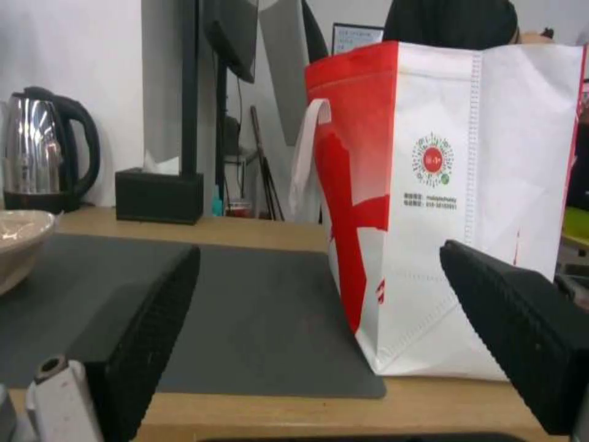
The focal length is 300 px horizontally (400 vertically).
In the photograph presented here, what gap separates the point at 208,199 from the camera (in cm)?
119.0

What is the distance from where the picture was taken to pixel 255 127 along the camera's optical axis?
2.818m

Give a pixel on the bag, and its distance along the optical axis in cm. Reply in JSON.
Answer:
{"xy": [454, 202], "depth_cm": 32.7}

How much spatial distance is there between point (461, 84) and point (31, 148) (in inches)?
35.56

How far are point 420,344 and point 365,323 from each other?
0.063 meters

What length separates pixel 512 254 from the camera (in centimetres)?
32.5

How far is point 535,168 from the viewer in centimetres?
31.8

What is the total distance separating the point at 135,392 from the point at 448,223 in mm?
328

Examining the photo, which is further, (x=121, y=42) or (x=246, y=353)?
(x=121, y=42)

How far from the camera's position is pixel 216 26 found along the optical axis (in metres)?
0.810

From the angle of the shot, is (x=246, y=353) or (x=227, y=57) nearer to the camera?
(x=246, y=353)

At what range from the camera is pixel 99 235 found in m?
0.667

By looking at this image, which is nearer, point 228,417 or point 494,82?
point 228,417

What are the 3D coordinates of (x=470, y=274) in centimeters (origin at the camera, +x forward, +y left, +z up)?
(10.4, -6.1, -1.3)

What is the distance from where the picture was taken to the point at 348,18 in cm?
268.9

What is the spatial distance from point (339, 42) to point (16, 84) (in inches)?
91.55

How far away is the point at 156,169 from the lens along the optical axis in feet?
2.692

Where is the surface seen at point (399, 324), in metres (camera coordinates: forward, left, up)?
(0.341, -0.118, -0.085)
